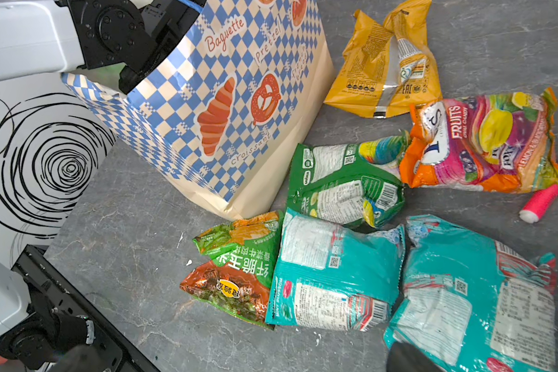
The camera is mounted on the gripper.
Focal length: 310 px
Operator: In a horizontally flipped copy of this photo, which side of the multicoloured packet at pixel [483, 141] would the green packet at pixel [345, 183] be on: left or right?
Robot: right
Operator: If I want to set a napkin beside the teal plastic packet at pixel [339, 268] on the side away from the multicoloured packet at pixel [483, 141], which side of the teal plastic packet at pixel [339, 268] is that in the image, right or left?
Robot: left
